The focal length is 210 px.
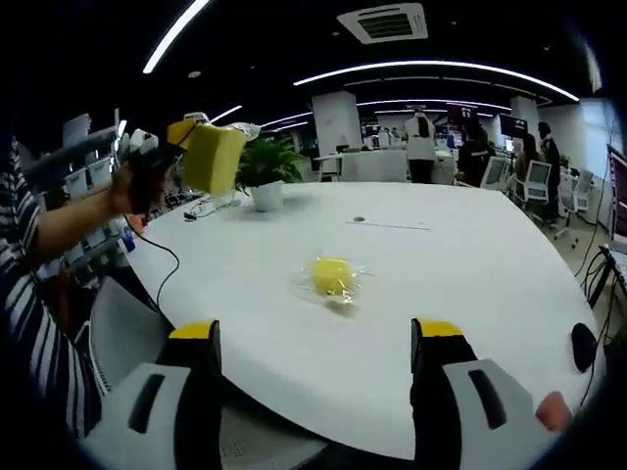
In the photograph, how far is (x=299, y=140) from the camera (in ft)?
17.16

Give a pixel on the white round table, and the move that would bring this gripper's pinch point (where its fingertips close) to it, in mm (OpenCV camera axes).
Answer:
(470, 283), offset (288, 44, 179)

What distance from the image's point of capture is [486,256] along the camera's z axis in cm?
36.1

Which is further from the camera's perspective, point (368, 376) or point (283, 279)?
point (283, 279)

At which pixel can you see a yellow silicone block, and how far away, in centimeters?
[214,156], 21.2 centimeters

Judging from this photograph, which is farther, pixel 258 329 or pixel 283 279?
pixel 283 279

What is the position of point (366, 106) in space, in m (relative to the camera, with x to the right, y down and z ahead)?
(1.367, -3.348, 4.651)

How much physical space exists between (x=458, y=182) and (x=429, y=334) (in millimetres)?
2114

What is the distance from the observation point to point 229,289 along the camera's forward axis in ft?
1.40

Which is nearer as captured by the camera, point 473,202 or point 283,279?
point 283,279

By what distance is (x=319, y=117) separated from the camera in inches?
186.64

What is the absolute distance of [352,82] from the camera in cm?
387.3

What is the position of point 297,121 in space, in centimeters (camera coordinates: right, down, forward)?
(-49.7, -301.5, 508.1)

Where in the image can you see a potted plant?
(265, 171)

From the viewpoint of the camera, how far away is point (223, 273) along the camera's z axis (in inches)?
19.28

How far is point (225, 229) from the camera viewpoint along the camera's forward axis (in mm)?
788

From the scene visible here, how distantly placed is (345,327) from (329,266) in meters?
0.13

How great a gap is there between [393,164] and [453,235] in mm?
779

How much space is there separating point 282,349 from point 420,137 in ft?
8.68

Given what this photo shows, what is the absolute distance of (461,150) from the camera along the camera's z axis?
1.52m
